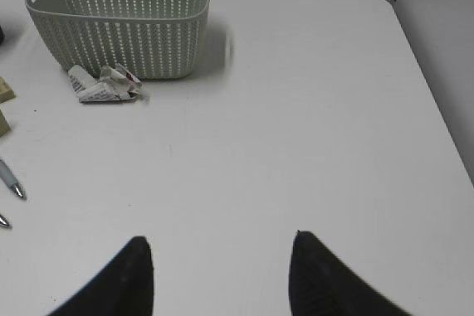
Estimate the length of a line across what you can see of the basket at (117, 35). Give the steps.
Physical span: about 19.1 cm
Edge pixels: (42, 38), (204, 38)
Apparent span = 204 - 42 = 162 px
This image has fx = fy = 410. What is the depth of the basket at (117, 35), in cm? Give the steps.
Distance = focal length * physical span / apparent span = 410 * 19.1 / 162 = 48.3 cm
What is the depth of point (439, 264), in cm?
37.3
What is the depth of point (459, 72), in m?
0.523
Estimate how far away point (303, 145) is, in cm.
45.9
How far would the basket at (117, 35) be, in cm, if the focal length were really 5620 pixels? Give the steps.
Distance = focal length * physical span / apparent span = 5620 * 19.1 / 162 = 662.6 cm
